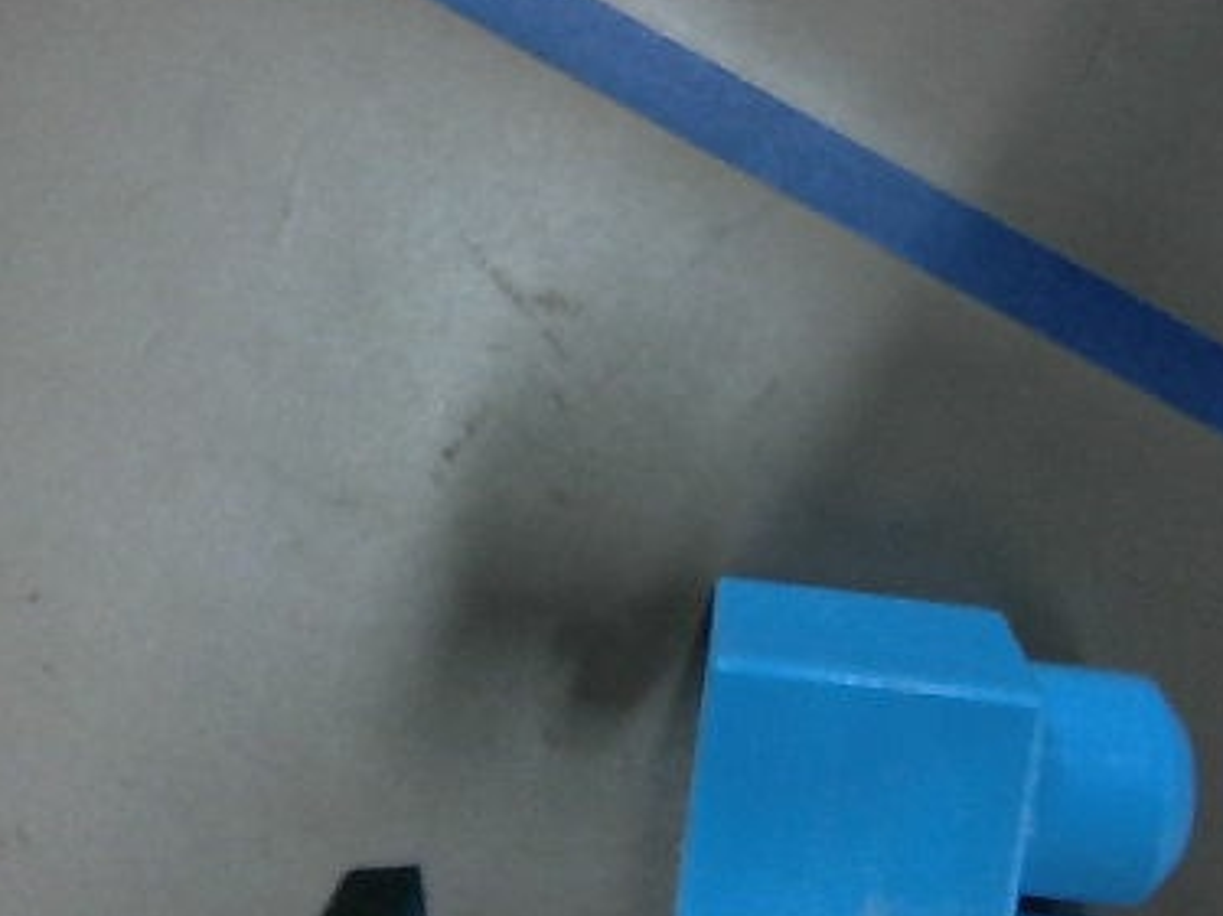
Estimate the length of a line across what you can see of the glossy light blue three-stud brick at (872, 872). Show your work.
True size: about 5.4 cm
Edge pixels: (687, 849), (1130, 905)
Apparent size = sqrt((1130 - 687)^2 + (905 - 849)^2) = 447 px
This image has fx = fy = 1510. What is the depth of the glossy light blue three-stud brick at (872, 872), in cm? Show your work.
Depth = focal length * true size / apparent size = 1510 * 5.4 / 447 = 18.2 cm
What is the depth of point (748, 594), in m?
0.19
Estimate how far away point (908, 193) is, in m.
0.19
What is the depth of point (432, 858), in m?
0.20
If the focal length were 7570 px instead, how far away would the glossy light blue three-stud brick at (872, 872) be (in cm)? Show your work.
Depth = focal length * true size / apparent size = 7570 * 5.4 / 447 = 91.4 cm
